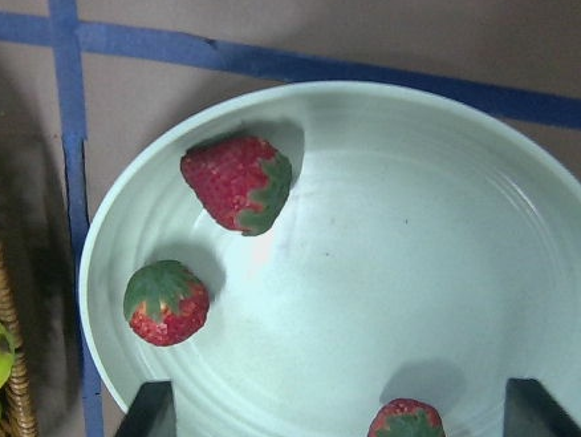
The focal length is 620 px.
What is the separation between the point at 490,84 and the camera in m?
0.195

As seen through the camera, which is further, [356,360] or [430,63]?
[356,360]

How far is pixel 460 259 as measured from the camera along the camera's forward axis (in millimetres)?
218

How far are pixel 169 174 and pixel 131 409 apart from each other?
0.316ft

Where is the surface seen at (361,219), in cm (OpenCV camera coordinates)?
(2.5, 0.1, 21.7)

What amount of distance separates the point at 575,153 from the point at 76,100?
0.170 m

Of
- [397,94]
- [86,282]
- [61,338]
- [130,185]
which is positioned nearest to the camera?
[397,94]

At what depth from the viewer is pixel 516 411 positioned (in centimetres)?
13.6

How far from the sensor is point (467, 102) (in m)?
0.199

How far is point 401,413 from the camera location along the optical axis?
0.813 ft

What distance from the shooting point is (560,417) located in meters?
0.121

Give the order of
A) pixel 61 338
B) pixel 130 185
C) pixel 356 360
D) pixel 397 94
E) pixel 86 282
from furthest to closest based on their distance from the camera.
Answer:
pixel 61 338, pixel 356 360, pixel 86 282, pixel 130 185, pixel 397 94

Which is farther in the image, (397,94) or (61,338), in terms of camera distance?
(61,338)

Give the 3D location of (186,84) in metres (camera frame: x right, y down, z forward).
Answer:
(-0.035, -0.045, 0.211)

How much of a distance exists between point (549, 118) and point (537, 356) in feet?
0.290

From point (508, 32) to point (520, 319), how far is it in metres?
0.101

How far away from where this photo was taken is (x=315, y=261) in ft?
0.751

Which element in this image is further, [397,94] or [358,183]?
[358,183]

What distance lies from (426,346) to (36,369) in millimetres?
182

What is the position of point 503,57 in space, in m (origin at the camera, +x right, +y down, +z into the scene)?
(0.065, -0.049, 0.191)

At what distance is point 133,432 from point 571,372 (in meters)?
0.170

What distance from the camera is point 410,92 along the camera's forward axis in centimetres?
17.6

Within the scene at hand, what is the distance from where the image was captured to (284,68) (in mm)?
203
